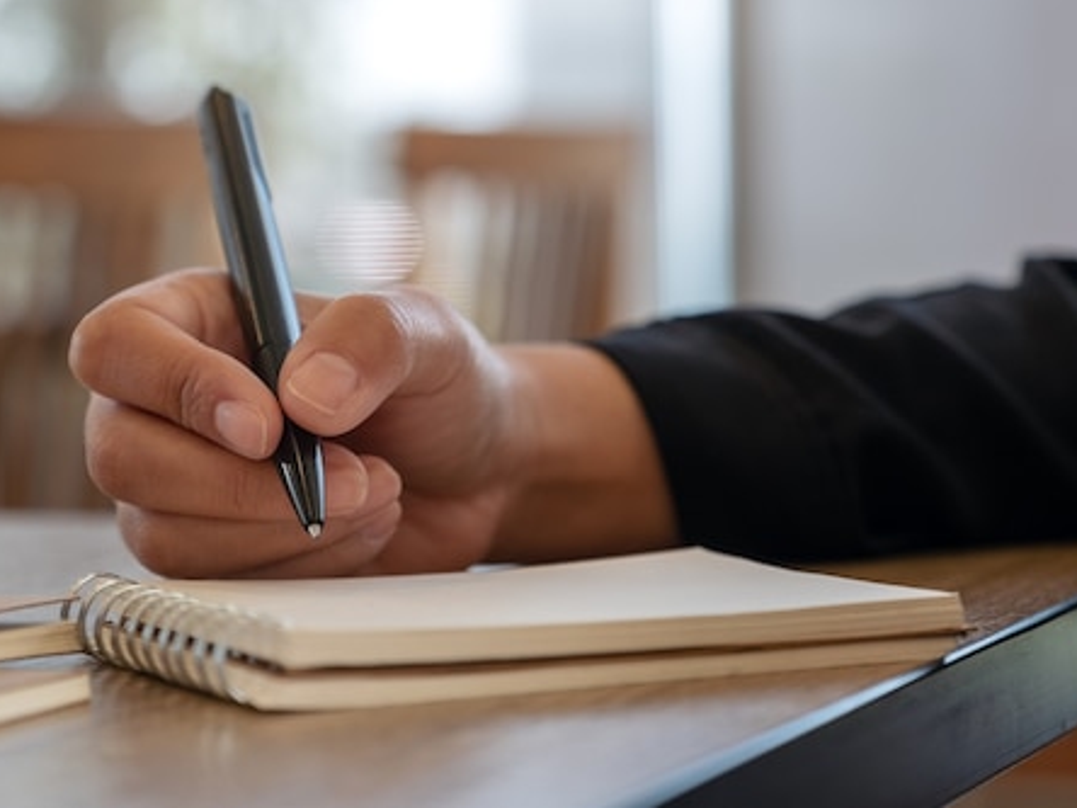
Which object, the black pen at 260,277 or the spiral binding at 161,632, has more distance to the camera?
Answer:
the black pen
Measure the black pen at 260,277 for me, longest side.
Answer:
roughly 13.8 centimeters
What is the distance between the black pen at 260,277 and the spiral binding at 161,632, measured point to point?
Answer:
roughly 16.9 centimeters
